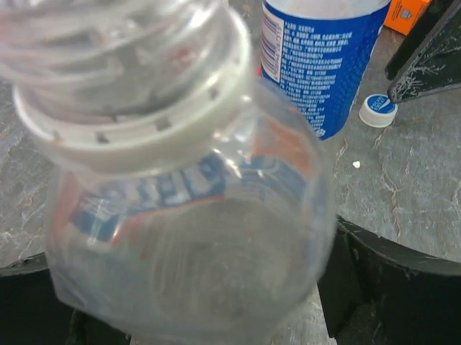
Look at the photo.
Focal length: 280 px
Relative to the end effector, the white cap at pixel [378, 111] falls on the right.
In this image, the depth of the white cap at pixel [378, 111] is roughly 0.252 meters.
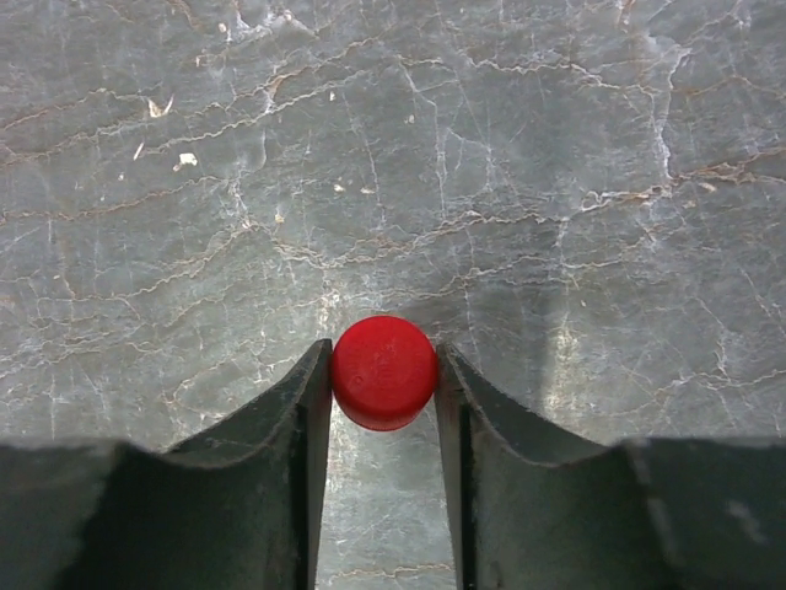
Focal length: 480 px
In this image, the depth of the red cap is roughly 0.140 meters.
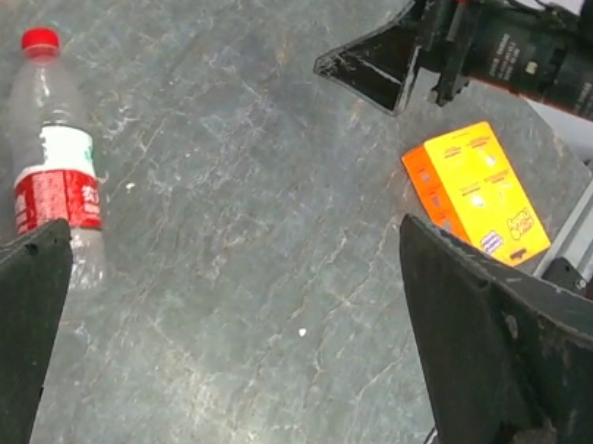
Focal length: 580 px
In this image, the depth of the red-labelled bottle is roughly 0.441 meters.
